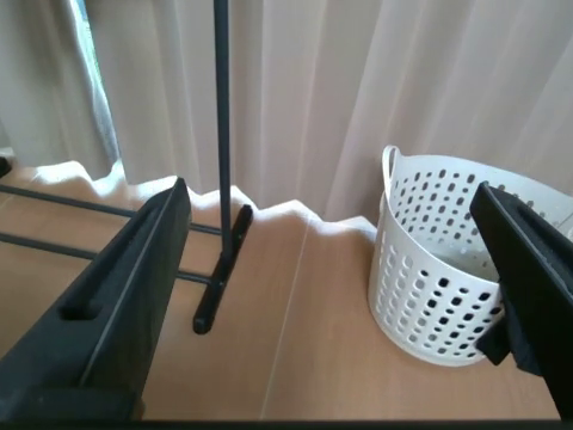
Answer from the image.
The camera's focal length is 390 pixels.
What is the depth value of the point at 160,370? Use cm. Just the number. 77.5
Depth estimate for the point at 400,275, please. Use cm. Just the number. 73.2
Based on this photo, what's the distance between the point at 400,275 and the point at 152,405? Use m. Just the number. 0.533
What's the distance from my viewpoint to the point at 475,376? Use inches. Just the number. 33.0
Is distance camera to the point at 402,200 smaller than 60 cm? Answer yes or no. no
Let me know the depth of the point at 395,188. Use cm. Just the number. 83.9
